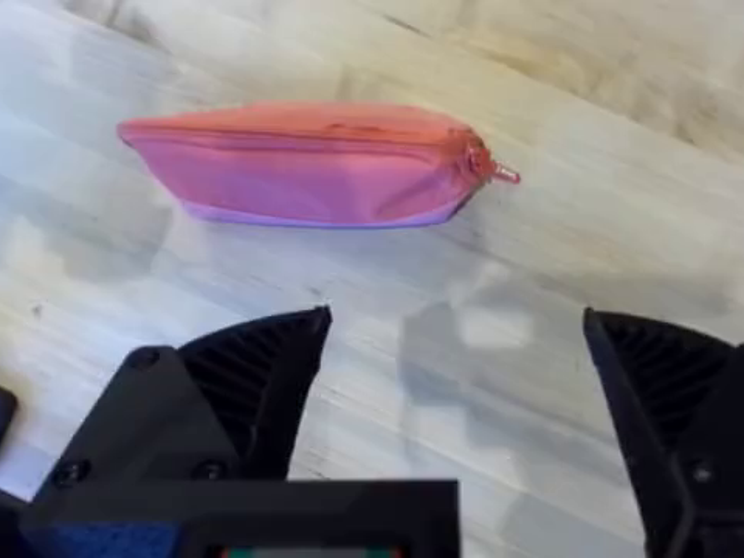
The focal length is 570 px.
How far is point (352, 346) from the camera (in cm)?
42.7
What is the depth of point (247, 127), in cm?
34.3
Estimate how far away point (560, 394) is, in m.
0.419
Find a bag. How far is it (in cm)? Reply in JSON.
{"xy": [306, 163], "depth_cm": 34.4}
